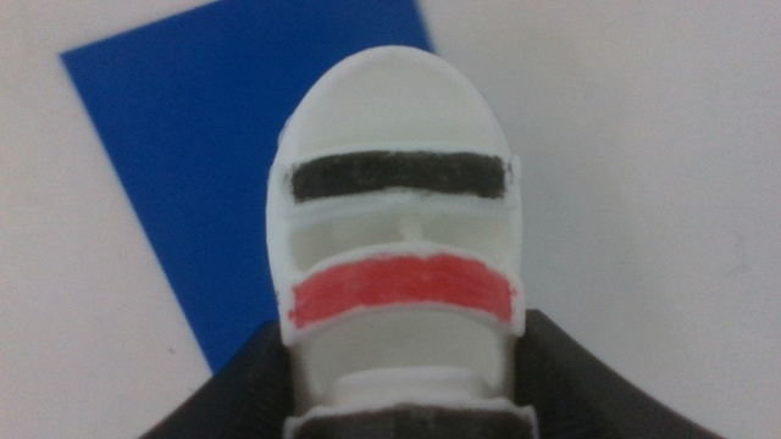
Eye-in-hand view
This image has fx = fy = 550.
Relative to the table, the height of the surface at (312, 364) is 0.08 m.
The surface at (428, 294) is 0.08 m above the table.
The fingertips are 0.07 m off the table.
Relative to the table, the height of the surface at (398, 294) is 0.08 m.
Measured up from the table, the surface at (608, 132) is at 0.00 m.
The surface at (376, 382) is 0.09 m above the table.
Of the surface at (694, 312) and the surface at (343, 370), the surface at (343, 370) is higher.
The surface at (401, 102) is 0.06 m above the table.
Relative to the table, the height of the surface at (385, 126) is 0.06 m.
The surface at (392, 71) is 0.05 m above the table.
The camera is 0.17 m above the table.
